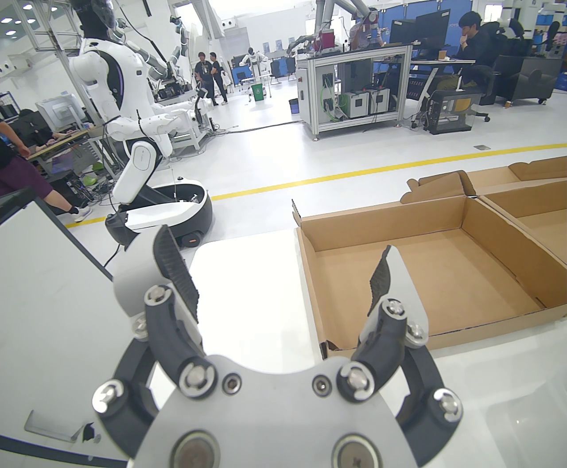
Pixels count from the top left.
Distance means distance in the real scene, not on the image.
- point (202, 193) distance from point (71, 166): 2.46 meters
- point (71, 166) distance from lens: 2.67 meters
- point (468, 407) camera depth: 0.20 meters
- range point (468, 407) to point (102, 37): 1.78 meters
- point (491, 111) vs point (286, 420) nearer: Point (286, 420)
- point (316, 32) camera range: 2.65 meters
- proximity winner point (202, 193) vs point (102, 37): Point (102, 37)
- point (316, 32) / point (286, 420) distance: 3.82 meters
